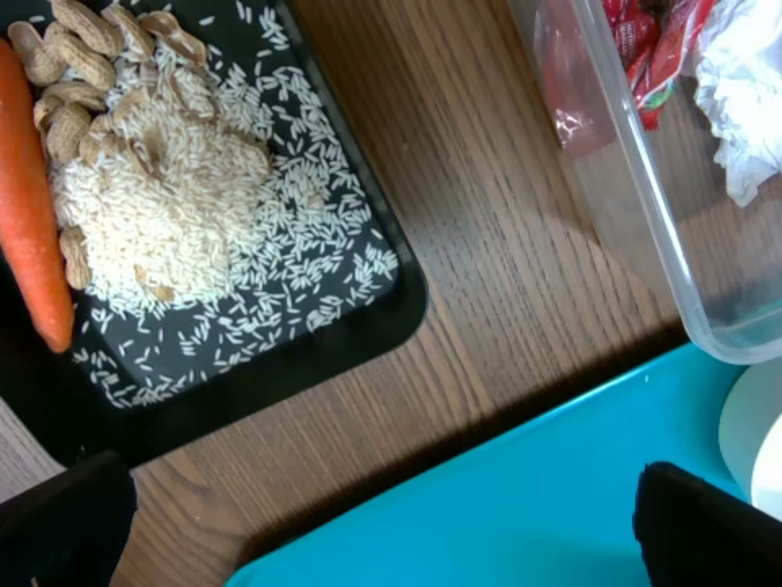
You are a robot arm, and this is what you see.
depth from camera for the teal tray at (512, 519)
Answer:
From where the picture was taken, the teal tray is about 305mm away.
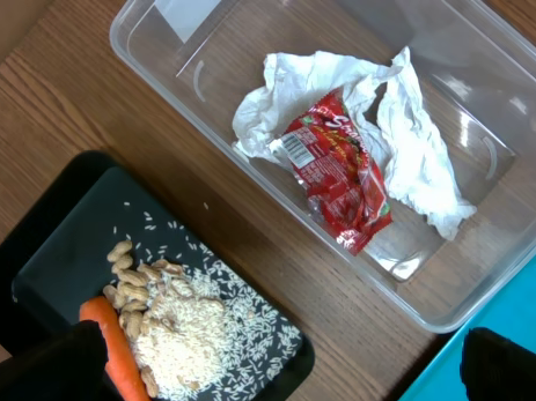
depth from camera for the white napkin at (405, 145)
Answer:
From where the picture was taken, the white napkin is about 316mm away.
